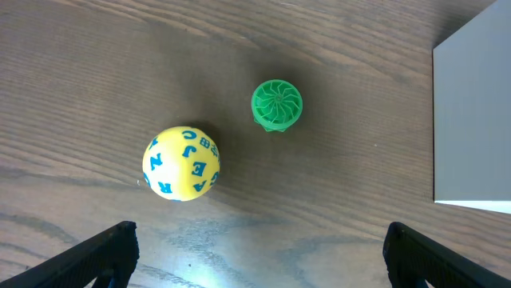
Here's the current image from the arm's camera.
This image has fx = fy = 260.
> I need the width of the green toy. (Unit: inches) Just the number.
2.0
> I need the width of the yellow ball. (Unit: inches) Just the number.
2.4
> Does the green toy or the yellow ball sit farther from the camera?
green toy
